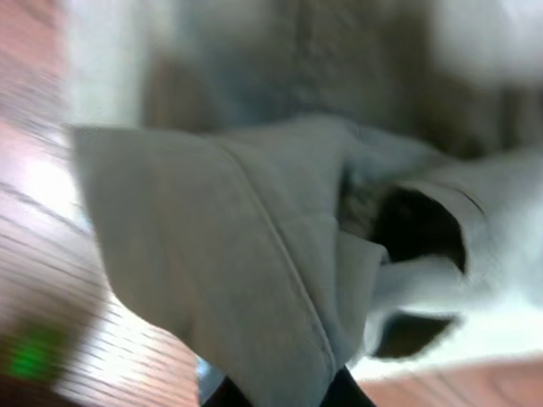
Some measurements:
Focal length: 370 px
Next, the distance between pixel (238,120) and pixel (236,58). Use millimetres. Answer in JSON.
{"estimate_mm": 31}
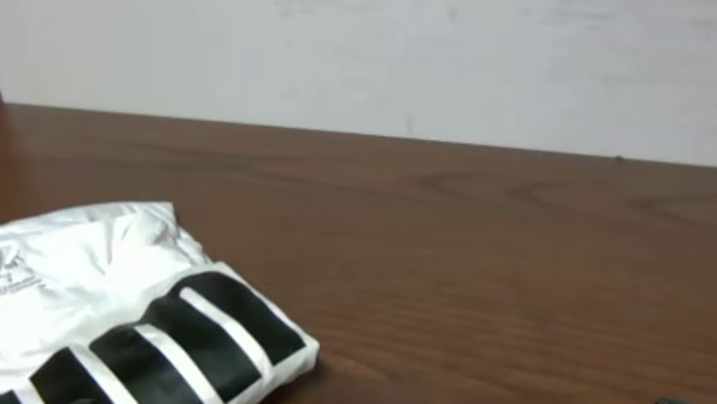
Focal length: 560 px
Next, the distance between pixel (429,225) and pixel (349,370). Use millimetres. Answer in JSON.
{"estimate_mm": 176}
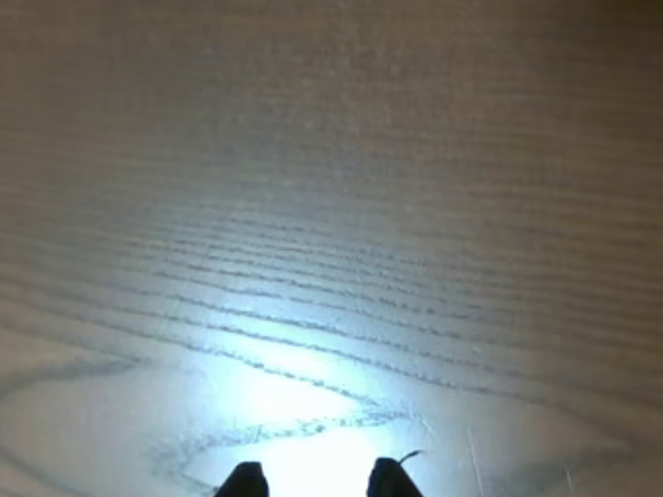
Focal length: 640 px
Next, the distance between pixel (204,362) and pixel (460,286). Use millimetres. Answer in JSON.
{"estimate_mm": 106}
